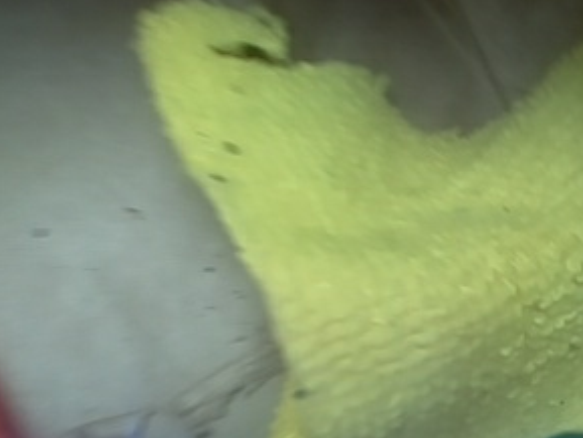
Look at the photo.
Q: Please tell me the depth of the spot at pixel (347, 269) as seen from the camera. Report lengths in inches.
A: 3 inches
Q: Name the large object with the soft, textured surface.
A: A cloth
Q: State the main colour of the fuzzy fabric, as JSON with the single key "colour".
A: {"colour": "yellow"}
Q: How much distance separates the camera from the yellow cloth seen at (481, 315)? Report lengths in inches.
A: 3 inches
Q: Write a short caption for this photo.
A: Blurry close-up of a yellow cloth on a grey surface
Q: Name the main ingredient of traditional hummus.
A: Chickpeas
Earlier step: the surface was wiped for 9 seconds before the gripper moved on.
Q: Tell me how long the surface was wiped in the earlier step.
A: 9 seconds
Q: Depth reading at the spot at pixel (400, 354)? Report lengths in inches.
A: 3 inches
